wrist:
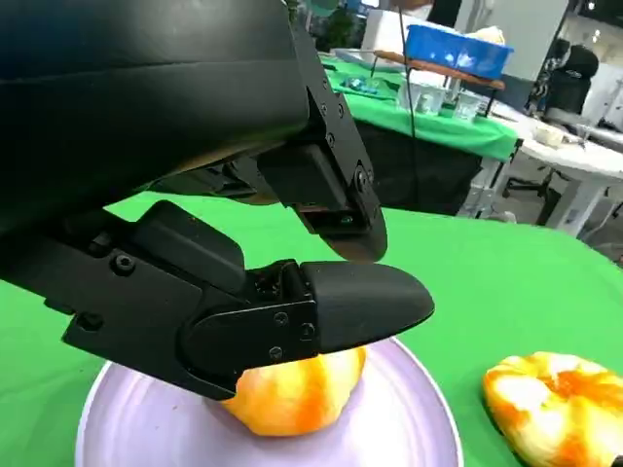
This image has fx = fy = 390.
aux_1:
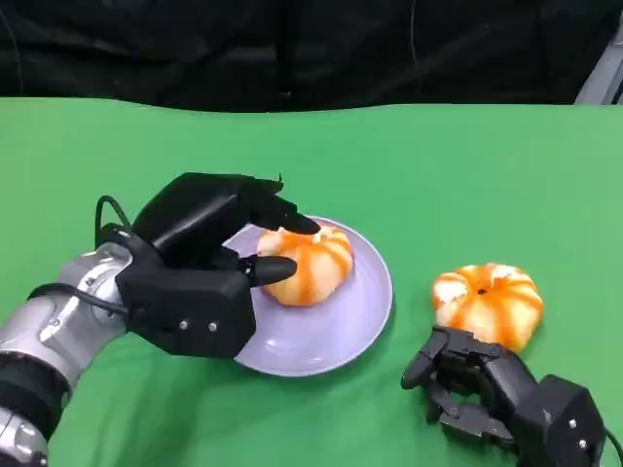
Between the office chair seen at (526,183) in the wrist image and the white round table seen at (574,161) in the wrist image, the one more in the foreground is the white round table.
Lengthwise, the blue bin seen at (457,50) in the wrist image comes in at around 9.2 inches.
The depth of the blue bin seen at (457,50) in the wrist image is 33.8 inches.
